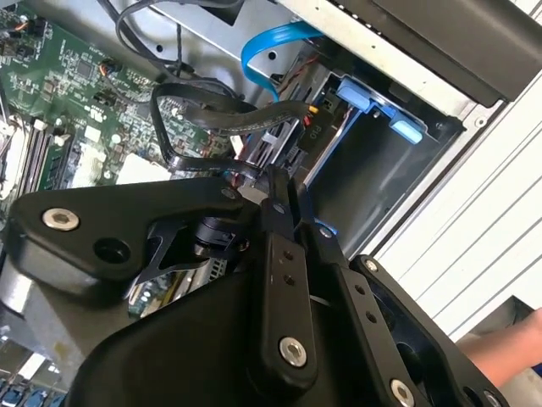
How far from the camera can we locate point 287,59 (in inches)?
8.27

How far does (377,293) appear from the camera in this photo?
0.110 meters

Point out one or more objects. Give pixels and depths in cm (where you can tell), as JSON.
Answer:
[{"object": "green motherboard", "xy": [77, 85], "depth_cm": 30.0}, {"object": "blue plastic drive clips", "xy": [373, 105]}]

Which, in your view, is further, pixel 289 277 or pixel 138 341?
pixel 289 277

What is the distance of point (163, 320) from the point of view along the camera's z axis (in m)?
0.068

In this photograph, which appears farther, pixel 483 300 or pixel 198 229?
pixel 483 300

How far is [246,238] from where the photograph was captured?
0.115 m

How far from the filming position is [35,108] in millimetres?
311

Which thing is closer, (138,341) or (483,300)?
(138,341)

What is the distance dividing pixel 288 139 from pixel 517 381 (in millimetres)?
662

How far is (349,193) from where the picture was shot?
0.250m

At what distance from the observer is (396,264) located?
1.272 ft

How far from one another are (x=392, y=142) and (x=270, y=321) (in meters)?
0.188

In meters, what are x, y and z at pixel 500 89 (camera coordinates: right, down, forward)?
(0.100, -0.049, 0.145)

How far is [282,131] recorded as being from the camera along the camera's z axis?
0.199m

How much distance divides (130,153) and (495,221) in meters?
0.384

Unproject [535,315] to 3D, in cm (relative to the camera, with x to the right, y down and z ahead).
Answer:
(43.3, 18.5, 54.0)

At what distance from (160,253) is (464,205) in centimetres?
34.5
